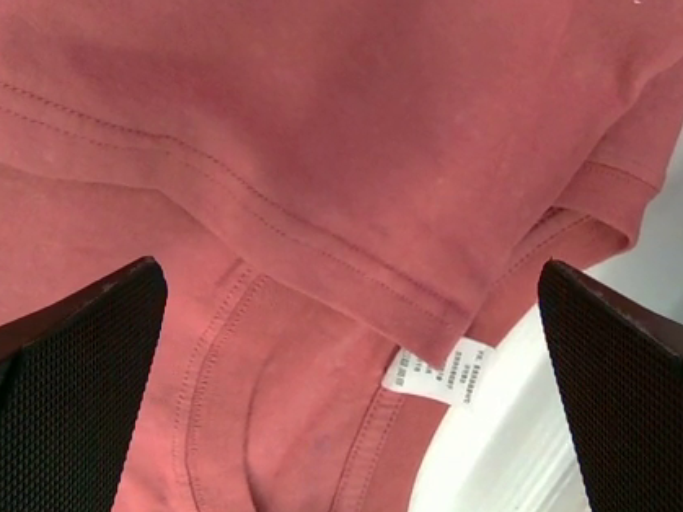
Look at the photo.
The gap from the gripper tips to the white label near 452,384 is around 100 mm.
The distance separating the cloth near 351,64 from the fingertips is 70 mm.
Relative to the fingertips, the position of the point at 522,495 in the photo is lower.
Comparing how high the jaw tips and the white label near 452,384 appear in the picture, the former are higher.
